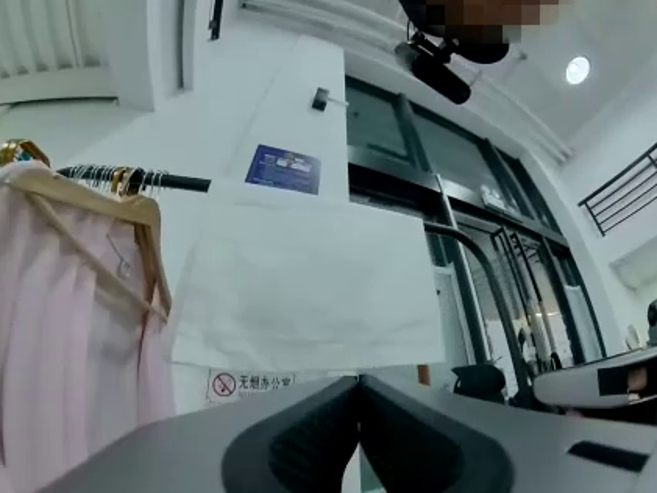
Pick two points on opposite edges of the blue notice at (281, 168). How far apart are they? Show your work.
True size ≈ 29.1 cm
Opposite edges: (252, 163), (318, 175)
Size in the image = √((318 - 252)² + (175 - 163)²) = 67 px
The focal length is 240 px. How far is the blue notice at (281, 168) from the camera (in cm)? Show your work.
Depth = focal length · true size / size in the image = 240 · 29.1 / 67 = 104.2 cm
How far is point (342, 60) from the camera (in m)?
1.999
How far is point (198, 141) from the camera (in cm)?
87.3
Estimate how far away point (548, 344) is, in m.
1.643
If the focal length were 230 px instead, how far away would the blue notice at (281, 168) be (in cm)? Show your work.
Depth = focal length · true size / size in the image = 230 · 29.1 / 67 = 99.9 cm
